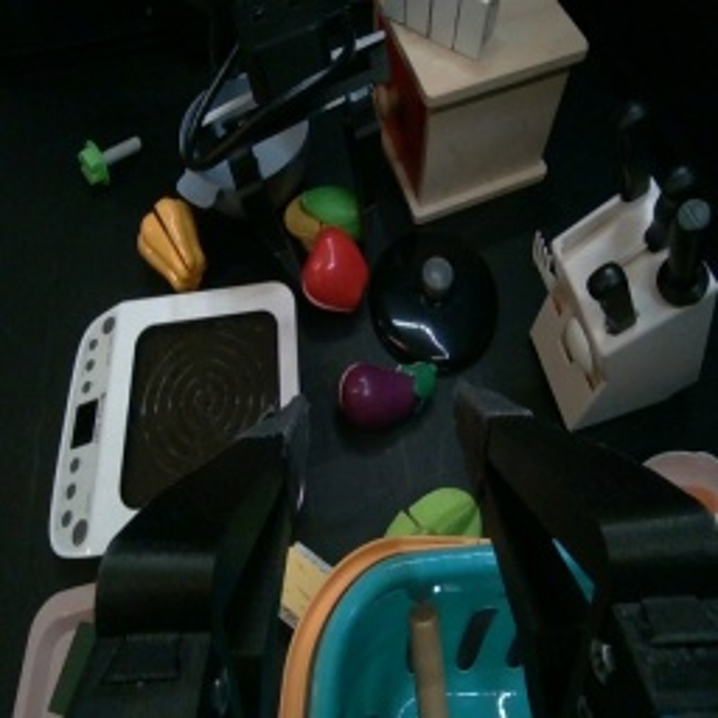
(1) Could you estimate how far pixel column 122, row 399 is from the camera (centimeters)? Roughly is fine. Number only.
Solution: 33
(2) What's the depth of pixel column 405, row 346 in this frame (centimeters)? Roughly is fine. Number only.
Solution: 38
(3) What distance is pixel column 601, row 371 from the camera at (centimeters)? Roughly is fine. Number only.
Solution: 29
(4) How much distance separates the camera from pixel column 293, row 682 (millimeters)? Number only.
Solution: 181
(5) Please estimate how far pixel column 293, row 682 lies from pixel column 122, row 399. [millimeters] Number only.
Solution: 230
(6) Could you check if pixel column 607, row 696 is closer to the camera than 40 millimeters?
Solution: No
